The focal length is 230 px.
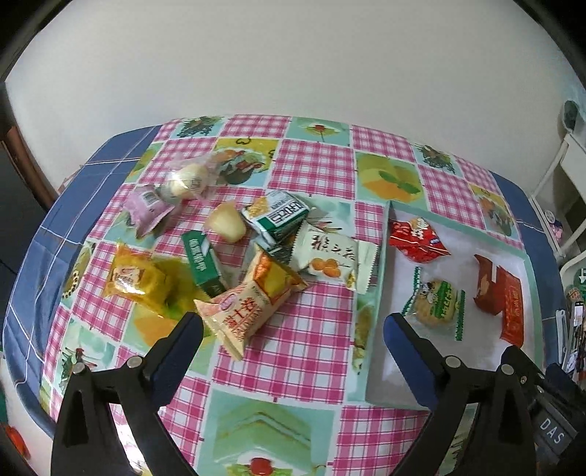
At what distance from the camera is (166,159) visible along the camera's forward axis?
0.350 metres

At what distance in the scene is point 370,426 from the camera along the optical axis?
15.5cm

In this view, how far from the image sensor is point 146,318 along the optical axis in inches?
8.15

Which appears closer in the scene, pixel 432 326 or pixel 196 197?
pixel 432 326

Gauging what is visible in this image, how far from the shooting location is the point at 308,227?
0.839 feet

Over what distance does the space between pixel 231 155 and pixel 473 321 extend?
43.0 centimetres

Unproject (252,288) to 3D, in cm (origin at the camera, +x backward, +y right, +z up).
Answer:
(-18.5, -3.3, -3.1)

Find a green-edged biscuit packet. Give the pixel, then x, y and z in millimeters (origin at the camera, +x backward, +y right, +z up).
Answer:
(436, 304), at (-195, 150, -55)

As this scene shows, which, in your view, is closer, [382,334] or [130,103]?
[382,334]

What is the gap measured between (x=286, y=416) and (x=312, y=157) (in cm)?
34.7

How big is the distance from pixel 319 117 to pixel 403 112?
0.573ft

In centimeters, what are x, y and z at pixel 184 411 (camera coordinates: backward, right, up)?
(-15.6, -10.2, -15.2)

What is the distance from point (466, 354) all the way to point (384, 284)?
138 mm

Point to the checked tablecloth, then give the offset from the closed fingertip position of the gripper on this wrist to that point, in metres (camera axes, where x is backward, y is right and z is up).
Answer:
[315,352], offset (-0.067, 0.023, -0.060)

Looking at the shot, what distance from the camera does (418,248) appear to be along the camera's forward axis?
213mm

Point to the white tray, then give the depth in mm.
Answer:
(381, 278), 205 mm

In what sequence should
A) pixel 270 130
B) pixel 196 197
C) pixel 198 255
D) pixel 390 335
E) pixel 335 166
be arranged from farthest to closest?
1. pixel 270 130
2. pixel 335 166
3. pixel 196 197
4. pixel 198 255
5. pixel 390 335

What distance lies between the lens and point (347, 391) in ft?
0.578

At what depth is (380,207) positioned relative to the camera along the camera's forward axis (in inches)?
11.49

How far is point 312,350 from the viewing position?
0.652ft
